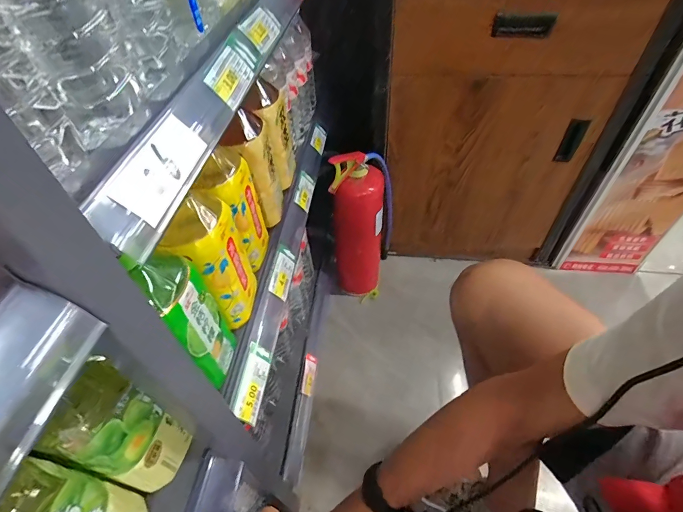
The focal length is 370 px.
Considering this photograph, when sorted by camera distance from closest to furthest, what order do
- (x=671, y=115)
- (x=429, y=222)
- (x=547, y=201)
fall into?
(x=671, y=115) < (x=547, y=201) < (x=429, y=222)

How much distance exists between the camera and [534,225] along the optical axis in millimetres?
1019

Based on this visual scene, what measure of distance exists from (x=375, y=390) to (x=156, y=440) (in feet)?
2.025

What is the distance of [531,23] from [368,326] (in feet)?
2.411

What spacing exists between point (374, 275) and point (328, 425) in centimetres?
47.6

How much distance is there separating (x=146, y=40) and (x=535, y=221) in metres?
1.007

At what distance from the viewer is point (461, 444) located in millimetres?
424

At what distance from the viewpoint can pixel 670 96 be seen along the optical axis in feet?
2.280

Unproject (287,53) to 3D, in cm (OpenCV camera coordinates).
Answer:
(-9.9, -36.9, 67.1)

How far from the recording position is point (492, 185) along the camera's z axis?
0.957 m

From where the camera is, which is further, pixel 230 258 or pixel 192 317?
pixel 230 258

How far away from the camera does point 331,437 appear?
2.646ft

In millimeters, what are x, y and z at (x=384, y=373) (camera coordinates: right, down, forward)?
(106, 288, 903)

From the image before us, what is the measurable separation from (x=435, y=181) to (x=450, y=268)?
0.979ft

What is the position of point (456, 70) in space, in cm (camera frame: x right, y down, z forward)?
(22.9, -37.0, 73.6)

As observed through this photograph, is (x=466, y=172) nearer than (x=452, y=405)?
No

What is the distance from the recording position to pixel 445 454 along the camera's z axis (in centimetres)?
43.7

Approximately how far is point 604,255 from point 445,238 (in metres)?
0.438

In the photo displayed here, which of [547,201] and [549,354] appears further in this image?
[547,201]

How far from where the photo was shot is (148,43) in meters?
0.263

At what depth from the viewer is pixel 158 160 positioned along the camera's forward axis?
253mm

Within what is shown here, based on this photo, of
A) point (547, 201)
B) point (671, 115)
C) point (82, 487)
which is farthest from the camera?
point (547, 201)

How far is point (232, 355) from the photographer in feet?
1.459
